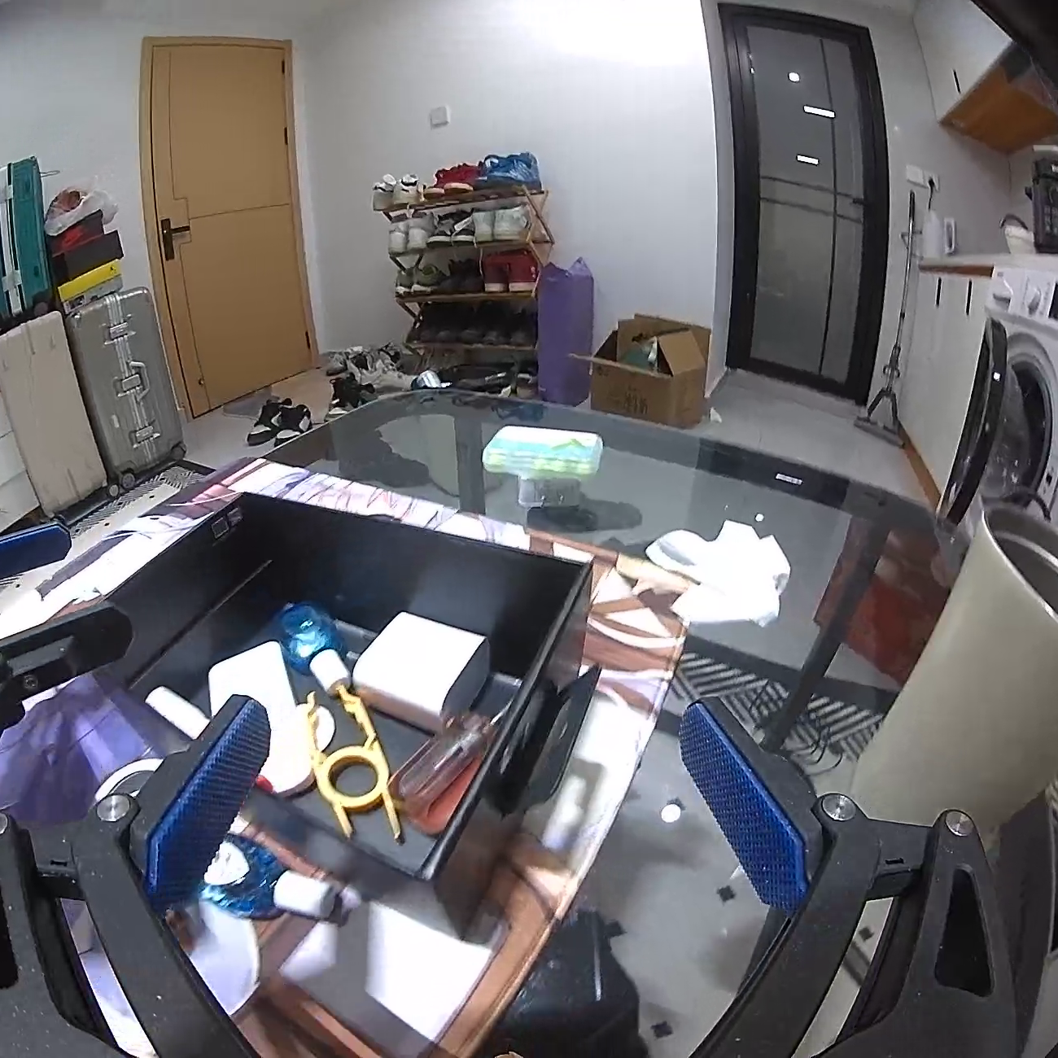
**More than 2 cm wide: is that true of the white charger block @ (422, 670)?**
yes

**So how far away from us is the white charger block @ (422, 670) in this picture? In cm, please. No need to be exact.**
~19 cm

